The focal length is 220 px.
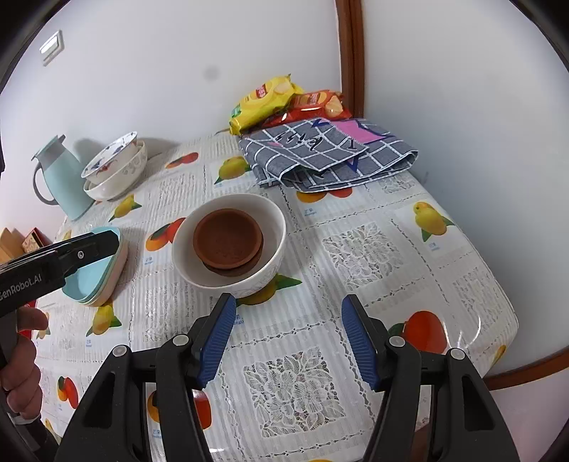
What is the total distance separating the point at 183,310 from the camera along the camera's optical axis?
0.225 metres

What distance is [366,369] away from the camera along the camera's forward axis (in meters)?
0.070

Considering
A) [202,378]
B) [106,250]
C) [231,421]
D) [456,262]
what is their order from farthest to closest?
1. [106,250]
2. [456,262]
3. [231,421]
4. [202,378]

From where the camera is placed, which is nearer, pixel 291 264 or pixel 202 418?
pixel 202 418

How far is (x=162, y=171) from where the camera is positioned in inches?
16.63

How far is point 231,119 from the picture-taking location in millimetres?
424

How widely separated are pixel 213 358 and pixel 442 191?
51.4cm

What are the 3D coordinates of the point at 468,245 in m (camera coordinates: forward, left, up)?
(0.229, -0.248, -0.005)

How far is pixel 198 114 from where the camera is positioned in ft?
1.582

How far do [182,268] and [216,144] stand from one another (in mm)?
381

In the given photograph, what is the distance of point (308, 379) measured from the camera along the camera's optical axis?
0.173 meters

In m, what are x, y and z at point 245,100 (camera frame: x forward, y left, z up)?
(0.429, 0.103, 0.334)

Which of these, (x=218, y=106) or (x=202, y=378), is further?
(x=218, y=106)

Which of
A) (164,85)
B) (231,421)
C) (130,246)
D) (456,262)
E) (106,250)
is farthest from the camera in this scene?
(164,85)

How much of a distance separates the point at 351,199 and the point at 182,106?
49.9cm

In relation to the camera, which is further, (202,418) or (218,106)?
(218,106)

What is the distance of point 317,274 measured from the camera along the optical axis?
9.40 inches

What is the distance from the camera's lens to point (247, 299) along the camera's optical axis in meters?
0.229

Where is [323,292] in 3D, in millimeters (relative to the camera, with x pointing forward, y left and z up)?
(225, -36, -52)

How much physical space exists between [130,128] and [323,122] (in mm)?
512

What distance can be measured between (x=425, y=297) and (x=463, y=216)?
287mm

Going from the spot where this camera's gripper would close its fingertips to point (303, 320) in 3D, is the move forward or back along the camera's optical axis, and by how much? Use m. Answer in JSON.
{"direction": "forward", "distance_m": 0.080}

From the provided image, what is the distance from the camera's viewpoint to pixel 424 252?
23.0 cm

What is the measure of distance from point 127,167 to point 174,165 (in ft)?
0.371

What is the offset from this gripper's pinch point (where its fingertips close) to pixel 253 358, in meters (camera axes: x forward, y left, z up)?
(0.060, 0.035, -0.076)

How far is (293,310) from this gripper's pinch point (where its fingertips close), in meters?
0.093

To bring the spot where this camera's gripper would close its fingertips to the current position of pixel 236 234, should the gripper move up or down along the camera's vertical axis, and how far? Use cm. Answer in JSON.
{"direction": "up", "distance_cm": 4.5}
